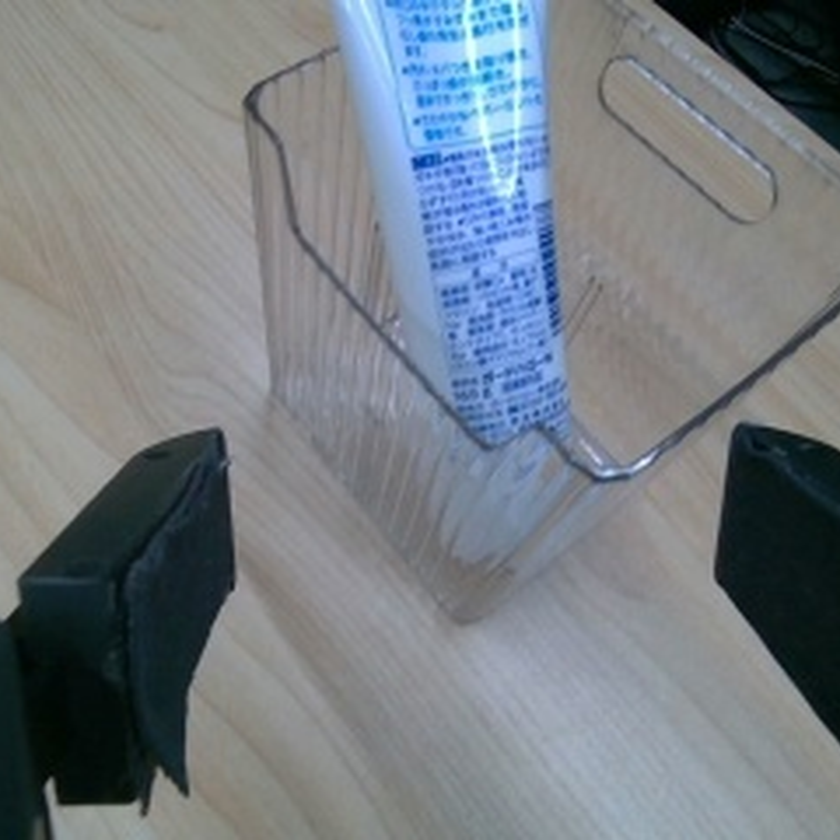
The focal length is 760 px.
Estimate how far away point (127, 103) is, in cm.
29.9
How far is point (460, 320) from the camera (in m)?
0.175
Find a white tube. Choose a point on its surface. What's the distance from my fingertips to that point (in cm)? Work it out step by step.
Where the fingertips would meet: at (475, 464), depth ≈ 11.2 cm
White tube: at (446, 57), depth ≈ 15.3 cm
Ahead = object depth - fingertip depth = 15.3 - 11.2 = 4.1 cm
Right of the fingertips ≈ -0.3 cm
Down from the fingertips ≈ -7.9 cm
Straight-line distance = √(ahead² + right² + down²) = √(4.1² + (-0.3)² + (-7.9)²) = 8.9 cm
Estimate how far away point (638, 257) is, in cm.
21.0
